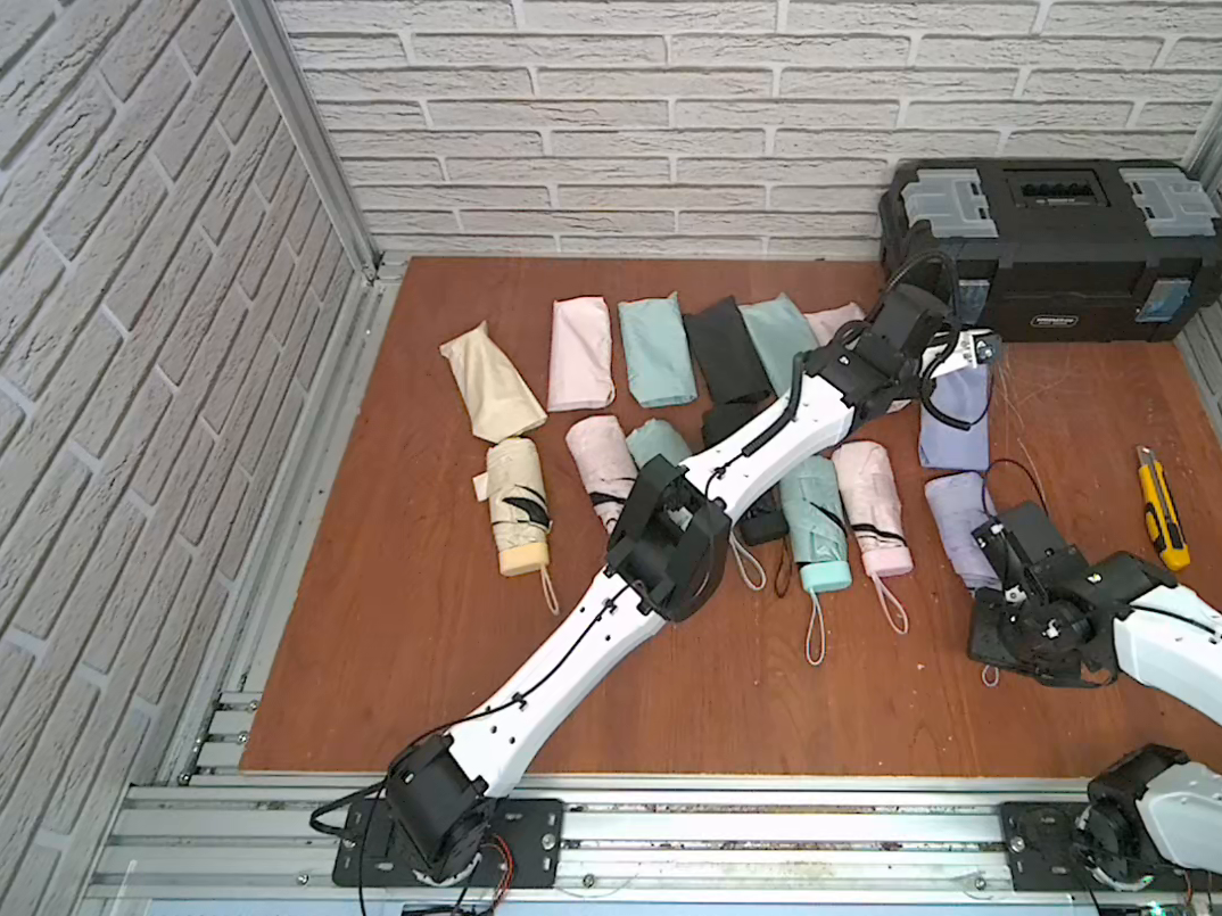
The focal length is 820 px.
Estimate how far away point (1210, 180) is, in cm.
111.0
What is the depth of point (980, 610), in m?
0.785
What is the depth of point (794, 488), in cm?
95.3
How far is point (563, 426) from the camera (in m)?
1.022
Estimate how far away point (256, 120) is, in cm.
97.5
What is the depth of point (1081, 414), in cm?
107.0
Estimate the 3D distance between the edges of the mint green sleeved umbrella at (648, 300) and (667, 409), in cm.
16.8
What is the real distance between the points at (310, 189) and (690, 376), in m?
0.573
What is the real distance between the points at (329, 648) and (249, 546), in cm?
20.0
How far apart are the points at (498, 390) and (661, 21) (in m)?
0.496
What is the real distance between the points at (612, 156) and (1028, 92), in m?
0.558
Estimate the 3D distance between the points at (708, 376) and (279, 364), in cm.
54.0
